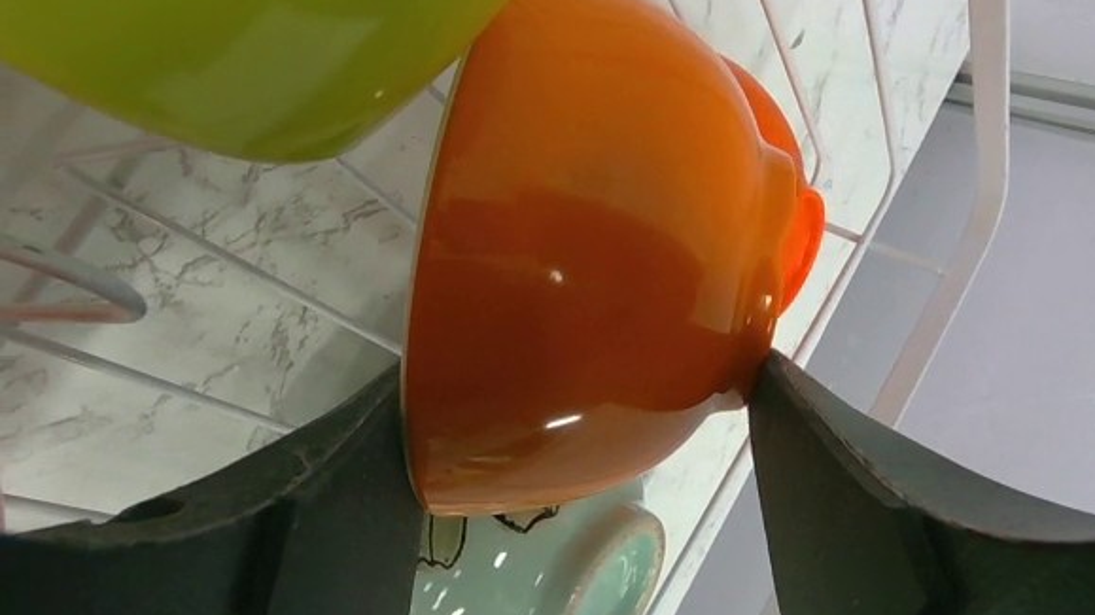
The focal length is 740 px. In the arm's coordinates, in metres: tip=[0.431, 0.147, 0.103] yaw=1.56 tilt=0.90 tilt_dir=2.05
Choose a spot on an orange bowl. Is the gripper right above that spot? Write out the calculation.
Orange bowl: pixel (598, 286)
Spot straight below the gripper: (347, 231)
Offset right in the image ≈ -0.017 m (measured parallel to the ground, though from here the point appears right of the landing spot)
Offset up in the image ≈ 0.032 m (measured parallel to the ground, though from here the point appears below the landing spot)
Image right, in the arm's axes = (cos(yaw), sin(yaw)) = (cos(1.56), sin(1.56)) = (0.011, 1.000)
Image up, in the arm's axes = (-sin(yaw), cos(yaw)) = (-1.000, 0.011)
Move = offset right · image right + offset up · image up = -0.017 · (0.011, 1.000) + 0.032 · (-1.000, 0.011) = (-0.032, -0.017) m
Goal = tip + move = (0.431, 0.147) + (-0.032, -0.017) = (0.399, 0.130) m
Distance to move = √((-0.032)² + (-0.017)²) = 0.036 m
Lined up (within 0.02 m)? 0.036 ≥ 0.02, so no
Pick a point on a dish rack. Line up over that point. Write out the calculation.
Dish rack: pixel (86, 192)
Spot straight below the gripper: (347, 231)
Offset right in the image ≈ -0.056 m
Offset up in the image ≈ 0.029 m
Image right, in the arm's axes = (cos(yaw), sin(yaw)) = (cos(1.56), sin(1.56)) = (0.011, 1.000)
Image up, in the arm's axes = (-sin(yaw), cos(yaw)) = (-1.000, 0.011)
Move = offset right · image right + offset up · image up = -0.056 · (0.011, 1.000) + 0.029 · (-1.000, 0.011) = (-0.030, -0.056) m
Goal = tip + move = (0.431, 0.147) + (-0.030, -0.056) = (0.401, 0.091) m
Distance to move = √((-0.030)² + (-0.056)²) = 0.064 m
Already lined up (within 0.02 m)? 0.064 ≥ 0.02, so no
